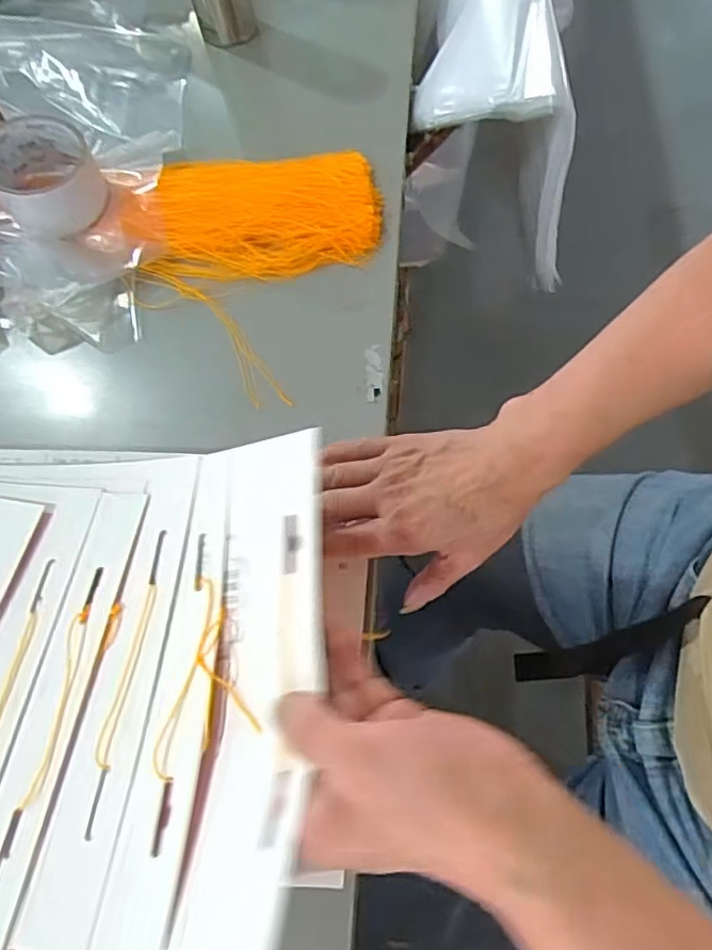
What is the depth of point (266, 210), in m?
0.545
